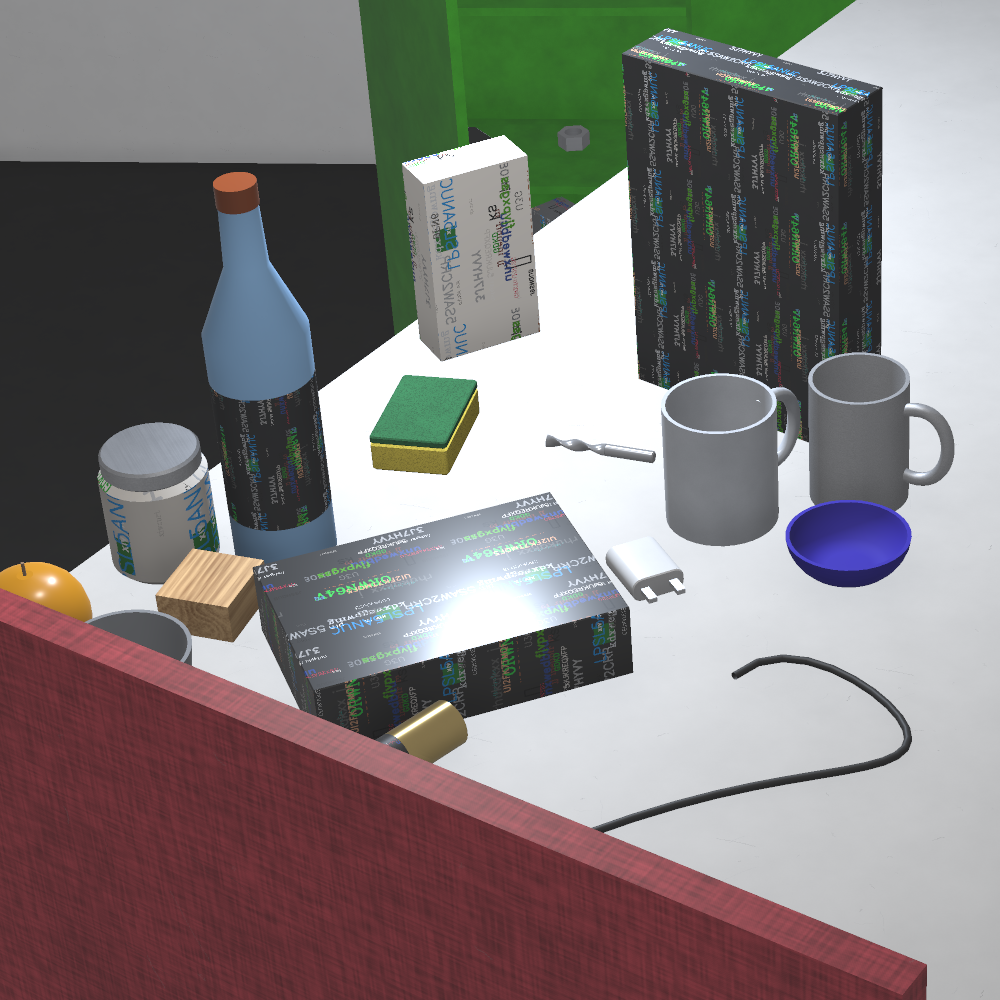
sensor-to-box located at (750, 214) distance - 200 centimeters
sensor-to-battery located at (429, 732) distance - 176 centimeters
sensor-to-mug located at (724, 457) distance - 192 centimeters
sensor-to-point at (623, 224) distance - 239 centimeters
